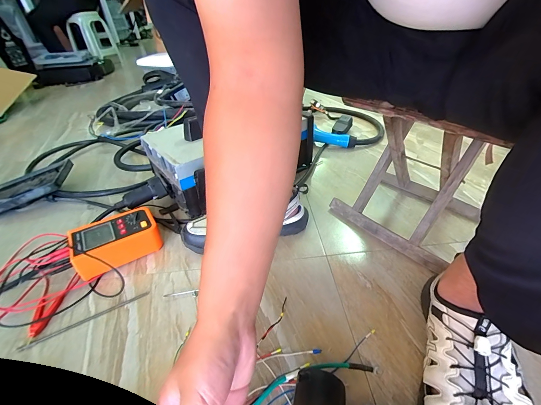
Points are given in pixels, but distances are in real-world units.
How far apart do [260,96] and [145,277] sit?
44.9cm

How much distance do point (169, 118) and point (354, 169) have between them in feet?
2.672

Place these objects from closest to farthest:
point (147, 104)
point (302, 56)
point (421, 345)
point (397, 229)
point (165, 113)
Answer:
point (302, 56), point (421, 345), point (397, 229), point (165, 113), point (147, 104)

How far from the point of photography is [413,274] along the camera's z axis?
1.598ft

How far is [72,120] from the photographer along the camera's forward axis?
1.397 m

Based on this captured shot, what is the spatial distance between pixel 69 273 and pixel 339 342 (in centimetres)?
54.0

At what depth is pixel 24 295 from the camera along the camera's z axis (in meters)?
0.500

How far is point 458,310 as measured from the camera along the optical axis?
0.313 metres

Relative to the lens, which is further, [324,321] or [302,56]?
[324,321]

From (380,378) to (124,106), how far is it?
1663mm

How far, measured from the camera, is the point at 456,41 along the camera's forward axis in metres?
0.267

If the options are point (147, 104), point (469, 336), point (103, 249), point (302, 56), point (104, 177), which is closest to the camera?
point (302, 56)

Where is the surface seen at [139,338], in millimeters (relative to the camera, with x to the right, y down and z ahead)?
(-212, 221, 422)

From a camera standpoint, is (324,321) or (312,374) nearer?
(312,374)

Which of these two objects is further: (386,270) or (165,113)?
(165,113)

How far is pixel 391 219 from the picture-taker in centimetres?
64.6

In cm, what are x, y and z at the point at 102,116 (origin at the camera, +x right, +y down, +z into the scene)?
(-88.8, -45.8, 137.7)

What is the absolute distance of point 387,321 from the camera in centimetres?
41.9

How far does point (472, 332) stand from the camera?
0.992 ft

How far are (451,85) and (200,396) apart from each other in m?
0.396

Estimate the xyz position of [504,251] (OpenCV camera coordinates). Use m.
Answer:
(0.195, 0.041, 0.217)

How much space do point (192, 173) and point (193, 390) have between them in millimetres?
449

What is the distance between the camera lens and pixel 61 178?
2.438 feet
